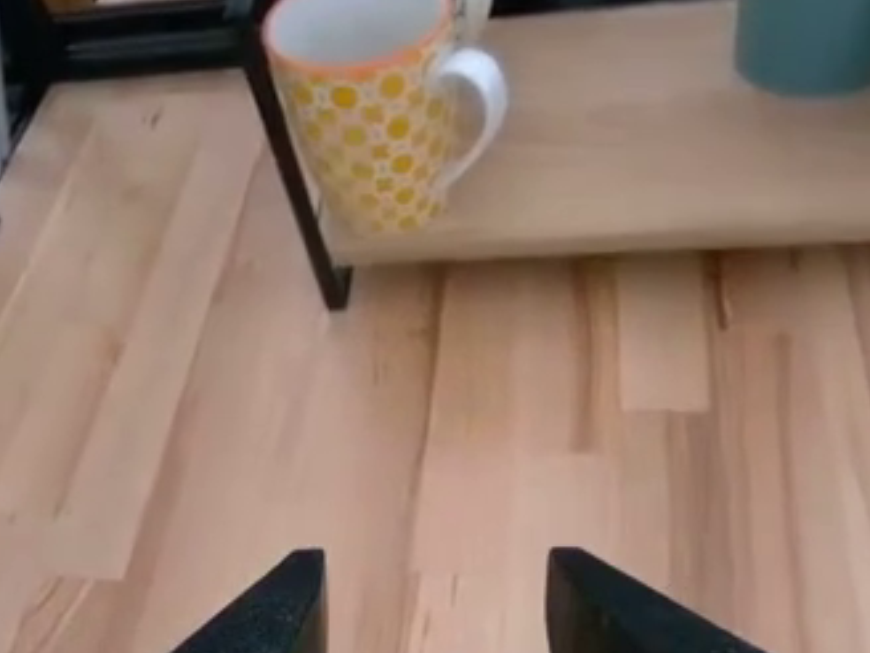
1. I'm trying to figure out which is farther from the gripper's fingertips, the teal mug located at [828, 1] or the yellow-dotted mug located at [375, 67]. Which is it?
The teal mug.
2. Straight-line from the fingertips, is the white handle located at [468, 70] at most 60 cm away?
Yes.
